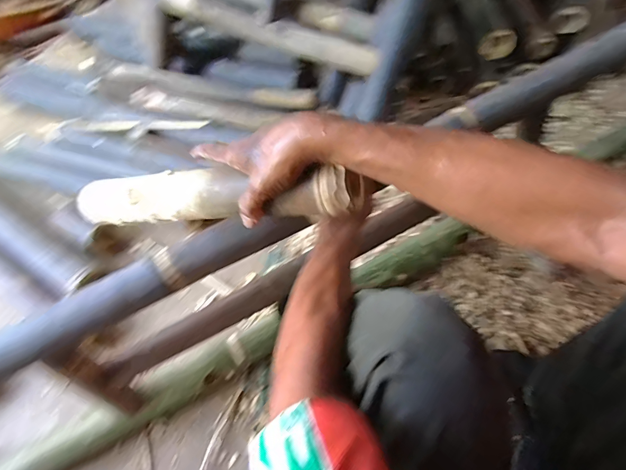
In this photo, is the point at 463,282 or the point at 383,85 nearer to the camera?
the point at 463,282

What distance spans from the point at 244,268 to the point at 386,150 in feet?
1.907

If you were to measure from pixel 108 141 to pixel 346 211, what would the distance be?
2.842 ft

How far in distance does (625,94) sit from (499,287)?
28.26 inches

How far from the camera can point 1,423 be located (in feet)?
2.288

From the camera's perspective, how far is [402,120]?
1049 millimetres

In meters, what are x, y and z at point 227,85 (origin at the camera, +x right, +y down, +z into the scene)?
(-0.229, -0.403, 0.993)

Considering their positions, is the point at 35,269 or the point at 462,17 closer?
the point at 35,269

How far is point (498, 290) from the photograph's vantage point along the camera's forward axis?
752 mm

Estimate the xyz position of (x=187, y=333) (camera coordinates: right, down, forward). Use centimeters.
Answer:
(-20.3, 15.9, 59.8)

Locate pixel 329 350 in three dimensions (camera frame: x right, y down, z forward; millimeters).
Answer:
(14, 99, 315)

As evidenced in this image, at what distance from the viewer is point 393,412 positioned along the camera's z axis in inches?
10.48

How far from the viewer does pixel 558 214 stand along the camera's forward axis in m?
0.270

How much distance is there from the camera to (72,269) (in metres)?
0.797

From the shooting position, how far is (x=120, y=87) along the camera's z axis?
0.991m

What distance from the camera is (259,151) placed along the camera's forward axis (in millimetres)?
347

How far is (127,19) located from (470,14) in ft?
3.843

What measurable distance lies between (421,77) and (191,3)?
658 millimetres

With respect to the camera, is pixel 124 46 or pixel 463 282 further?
pixel 124 46

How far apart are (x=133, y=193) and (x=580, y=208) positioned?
47.8cm

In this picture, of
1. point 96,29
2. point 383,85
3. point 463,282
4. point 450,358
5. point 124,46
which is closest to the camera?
point 450,358

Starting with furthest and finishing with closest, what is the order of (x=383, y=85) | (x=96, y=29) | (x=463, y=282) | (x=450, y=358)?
1. (x=96, y=29)
2. (x=383, y=85)
3. (x=463, y=282)
4. (x=450, y=358)

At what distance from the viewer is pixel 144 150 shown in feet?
3.106
